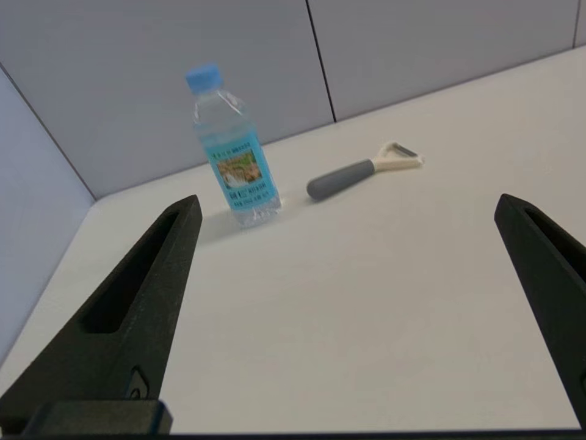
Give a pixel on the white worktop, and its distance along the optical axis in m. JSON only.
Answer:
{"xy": [384, 318], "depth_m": 0.305}

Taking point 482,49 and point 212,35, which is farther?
point 482,49

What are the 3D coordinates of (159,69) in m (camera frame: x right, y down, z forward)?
(-0.184, -0.207, 0.561)

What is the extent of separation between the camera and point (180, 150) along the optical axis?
630 mm

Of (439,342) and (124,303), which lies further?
(439,342)

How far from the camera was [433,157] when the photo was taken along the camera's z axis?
468mm

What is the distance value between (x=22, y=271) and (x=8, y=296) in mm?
37

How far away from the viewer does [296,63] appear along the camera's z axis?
0.579m

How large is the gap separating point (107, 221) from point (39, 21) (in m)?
0.262

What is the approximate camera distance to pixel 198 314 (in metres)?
0.374

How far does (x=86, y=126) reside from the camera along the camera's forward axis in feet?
1.935

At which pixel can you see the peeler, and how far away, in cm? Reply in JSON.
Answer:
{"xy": [364, 172], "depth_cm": 46.6}

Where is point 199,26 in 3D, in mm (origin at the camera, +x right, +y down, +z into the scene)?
(-123, -257, 537)

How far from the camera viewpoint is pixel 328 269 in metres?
0.369

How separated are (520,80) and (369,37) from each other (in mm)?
238

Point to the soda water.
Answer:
(234, 149)

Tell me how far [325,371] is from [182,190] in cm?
39.0

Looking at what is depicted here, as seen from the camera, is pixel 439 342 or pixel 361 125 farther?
pixel 361 125

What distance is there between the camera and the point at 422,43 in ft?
1.920

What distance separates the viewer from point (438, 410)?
0.238 metres
